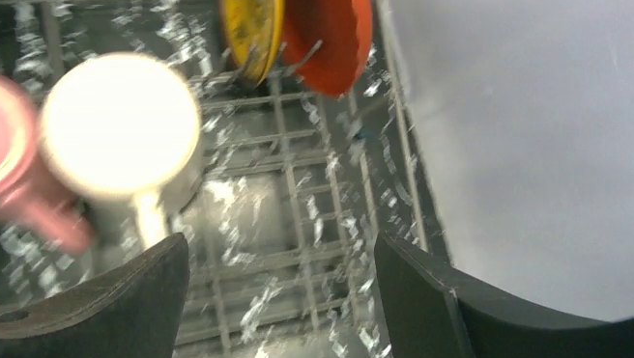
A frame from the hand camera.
[INFO] the spot at pixel (8, 265) camera range: 366 mm
[INFO] the spot at pixel (618, 166) range from camera: 304 mm
[INFO] estimated depth of the spot at pixel (291, 116): 462 mm
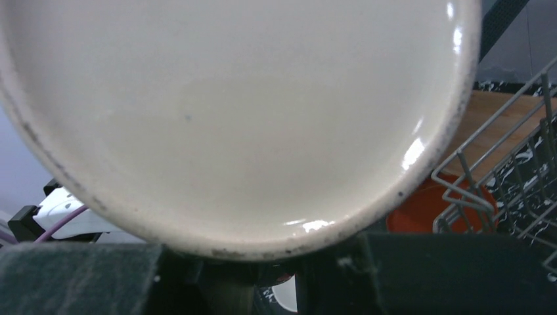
[INFO] the spot at pixel (523, 41) camera range: 545 mm
[INFO] the spot at pixel (470, 124) range from camera: 582 mm
[INFO] estimated depth of the spot at pixel (525, 96): 554 mm
